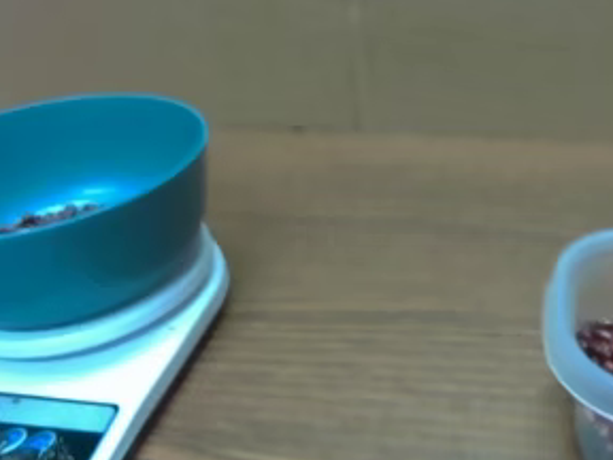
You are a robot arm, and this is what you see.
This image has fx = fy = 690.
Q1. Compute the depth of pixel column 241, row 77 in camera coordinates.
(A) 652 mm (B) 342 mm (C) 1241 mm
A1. (A)

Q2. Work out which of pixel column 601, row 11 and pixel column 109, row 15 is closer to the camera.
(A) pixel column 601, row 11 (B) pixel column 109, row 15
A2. (A)

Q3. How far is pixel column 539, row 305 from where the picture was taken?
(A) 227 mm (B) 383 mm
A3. (B)

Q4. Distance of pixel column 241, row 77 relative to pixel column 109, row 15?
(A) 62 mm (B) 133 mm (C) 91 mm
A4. (B)

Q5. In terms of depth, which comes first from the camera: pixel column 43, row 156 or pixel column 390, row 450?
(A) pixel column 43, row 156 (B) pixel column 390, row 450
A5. (B)

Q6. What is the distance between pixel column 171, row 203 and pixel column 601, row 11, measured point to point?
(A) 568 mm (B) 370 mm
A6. (B)

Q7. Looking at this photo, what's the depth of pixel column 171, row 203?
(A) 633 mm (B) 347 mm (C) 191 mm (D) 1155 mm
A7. (B)

